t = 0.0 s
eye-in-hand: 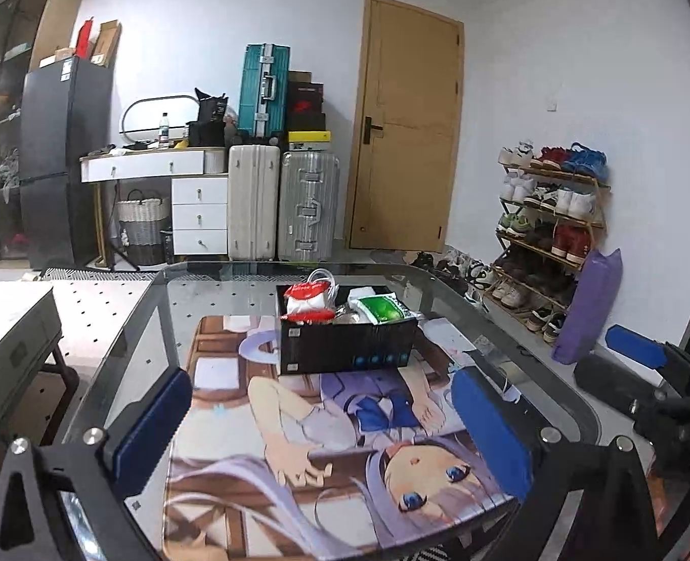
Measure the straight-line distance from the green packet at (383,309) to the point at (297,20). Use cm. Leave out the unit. 237
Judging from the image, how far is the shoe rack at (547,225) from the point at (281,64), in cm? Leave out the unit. 178
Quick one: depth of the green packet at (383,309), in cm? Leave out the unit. 39
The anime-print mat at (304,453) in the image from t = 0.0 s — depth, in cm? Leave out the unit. 26
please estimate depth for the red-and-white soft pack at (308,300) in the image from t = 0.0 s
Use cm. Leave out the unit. 37
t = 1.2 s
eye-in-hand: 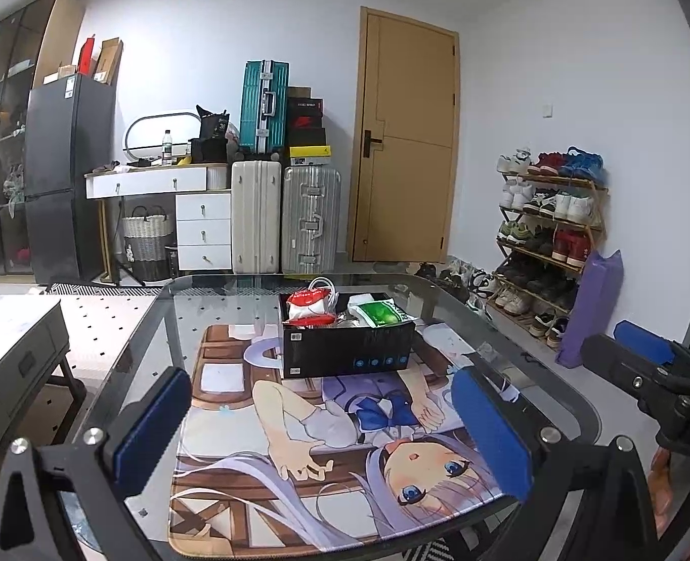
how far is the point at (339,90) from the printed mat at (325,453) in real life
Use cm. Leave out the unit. 238
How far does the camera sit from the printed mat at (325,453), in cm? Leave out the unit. 27
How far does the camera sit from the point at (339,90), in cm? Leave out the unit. 204
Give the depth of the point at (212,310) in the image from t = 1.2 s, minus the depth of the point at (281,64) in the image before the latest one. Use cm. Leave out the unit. -91
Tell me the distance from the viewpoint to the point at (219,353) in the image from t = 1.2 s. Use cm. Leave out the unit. 42
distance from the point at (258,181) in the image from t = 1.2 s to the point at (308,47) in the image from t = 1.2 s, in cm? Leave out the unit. 123
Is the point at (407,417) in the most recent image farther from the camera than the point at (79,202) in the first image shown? nope
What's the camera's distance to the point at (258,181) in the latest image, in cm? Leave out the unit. 168
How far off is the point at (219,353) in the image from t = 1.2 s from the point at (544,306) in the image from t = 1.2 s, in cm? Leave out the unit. 177
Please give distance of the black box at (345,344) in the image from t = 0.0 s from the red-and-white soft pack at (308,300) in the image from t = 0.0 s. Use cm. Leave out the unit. 7
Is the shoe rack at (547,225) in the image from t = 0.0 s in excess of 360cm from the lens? nope
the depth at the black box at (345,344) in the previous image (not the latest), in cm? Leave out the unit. 38
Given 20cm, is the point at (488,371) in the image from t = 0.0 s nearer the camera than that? nope
